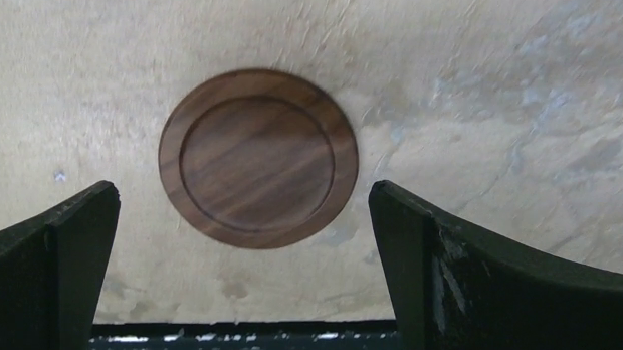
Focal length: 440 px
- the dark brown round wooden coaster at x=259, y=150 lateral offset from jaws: Right by 7 millimeters.
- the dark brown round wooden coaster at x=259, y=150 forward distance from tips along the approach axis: 40 millimeters.
